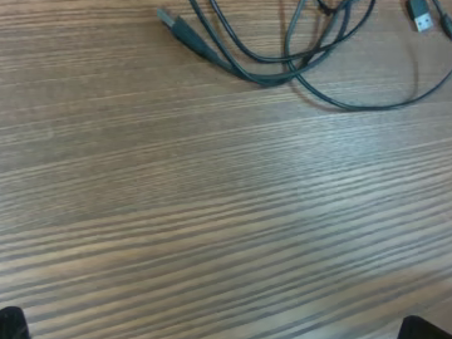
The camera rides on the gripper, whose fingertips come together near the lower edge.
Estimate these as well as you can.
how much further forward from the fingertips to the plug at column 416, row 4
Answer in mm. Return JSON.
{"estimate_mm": 316}
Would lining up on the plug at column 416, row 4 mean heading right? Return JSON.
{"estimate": true}
